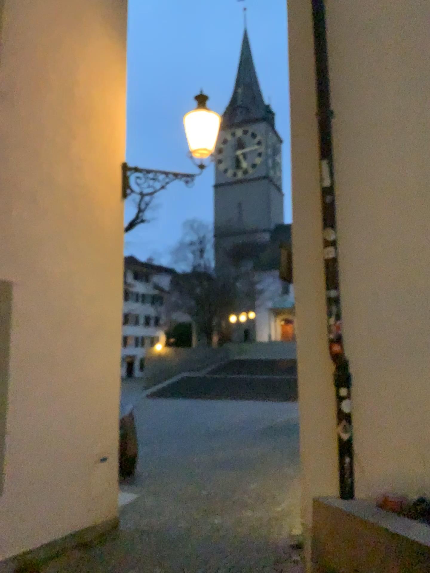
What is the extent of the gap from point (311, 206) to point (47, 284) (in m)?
2.43

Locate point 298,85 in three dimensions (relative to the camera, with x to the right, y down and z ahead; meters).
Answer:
(0.69, -1.61, 4.00)

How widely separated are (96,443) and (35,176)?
268 cm

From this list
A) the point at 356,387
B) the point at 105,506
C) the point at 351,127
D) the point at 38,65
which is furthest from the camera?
the point at 105,506

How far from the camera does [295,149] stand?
3.93 m

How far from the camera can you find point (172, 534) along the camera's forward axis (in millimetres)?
4551

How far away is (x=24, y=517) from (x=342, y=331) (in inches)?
118

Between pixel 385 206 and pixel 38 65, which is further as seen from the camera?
pixel 38 65

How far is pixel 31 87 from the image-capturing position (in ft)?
14.2

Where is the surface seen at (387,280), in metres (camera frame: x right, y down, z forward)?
(1.27, 0.00, 3.56)

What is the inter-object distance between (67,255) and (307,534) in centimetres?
320

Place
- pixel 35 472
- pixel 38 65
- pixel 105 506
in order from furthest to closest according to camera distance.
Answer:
pixel 105 506, pixel 38 65, pixel 35 472

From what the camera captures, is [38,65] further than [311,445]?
Yes

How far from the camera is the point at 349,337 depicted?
364 centimetres

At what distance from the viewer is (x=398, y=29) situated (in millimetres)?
3760

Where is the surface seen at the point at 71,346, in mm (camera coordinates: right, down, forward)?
(-1374, 643, 4672)

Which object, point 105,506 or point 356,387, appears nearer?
point 356,387

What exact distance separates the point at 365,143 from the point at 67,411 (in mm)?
3528

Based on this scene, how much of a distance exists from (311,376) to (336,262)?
2.95 feet

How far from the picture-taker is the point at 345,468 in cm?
361

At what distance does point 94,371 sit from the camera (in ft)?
16.4

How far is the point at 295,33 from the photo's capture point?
13.3 ft

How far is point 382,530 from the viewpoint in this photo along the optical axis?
2.88 m
